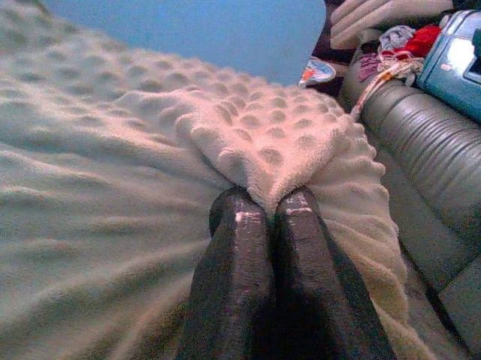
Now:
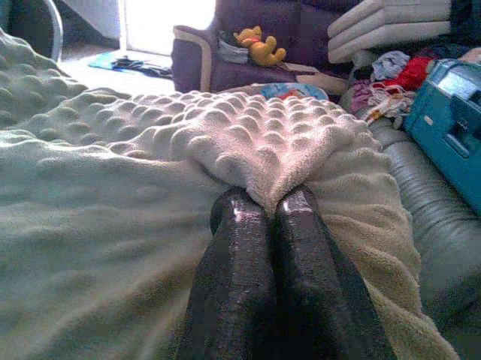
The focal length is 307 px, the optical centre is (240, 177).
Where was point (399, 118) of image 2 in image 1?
[411, 76]
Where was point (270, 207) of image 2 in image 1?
moved
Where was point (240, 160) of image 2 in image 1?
moved
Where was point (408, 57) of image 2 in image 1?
[414, 30]
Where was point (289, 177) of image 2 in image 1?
moved
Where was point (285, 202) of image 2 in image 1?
moved
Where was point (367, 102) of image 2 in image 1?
[376, 69]
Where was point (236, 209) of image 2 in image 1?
moved
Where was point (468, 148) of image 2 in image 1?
out of view
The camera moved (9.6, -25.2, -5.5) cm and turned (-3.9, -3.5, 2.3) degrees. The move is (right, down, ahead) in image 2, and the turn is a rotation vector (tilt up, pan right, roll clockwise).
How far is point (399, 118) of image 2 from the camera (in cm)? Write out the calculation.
Same point in image 1: (411, 76)
Lens distortion: small
With the camera's turn undone = (411, 76) rotated by (3.9, 3.5, -2.3) degrees = (437, 40)
Parallax in y = 40 - 118 = -78 px
Pixels from centre = 40 - 177 = -137 px
Depth = (focal length × move down - pixels from centre × move ahead) / parallax = (307 × (-25.2) - (-137) × (-5.5)) / (-78) = (-7736.4 - 753.5) / (-78) = -8489.9 / (-78) = 108.8 cm
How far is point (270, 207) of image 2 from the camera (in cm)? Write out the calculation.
Same point in image 1: it moved, so can't triangulate
Depth by eye ≈ 8.1 cm
